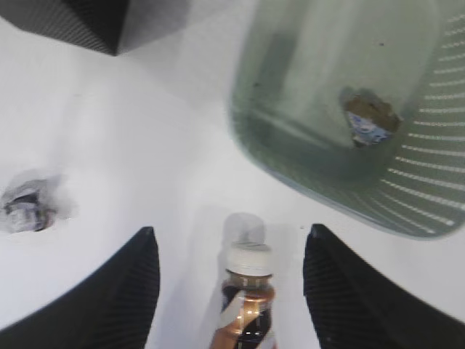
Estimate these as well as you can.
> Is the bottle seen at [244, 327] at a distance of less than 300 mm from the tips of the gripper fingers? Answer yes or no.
Yes
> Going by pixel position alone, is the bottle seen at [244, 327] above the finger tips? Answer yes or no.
No
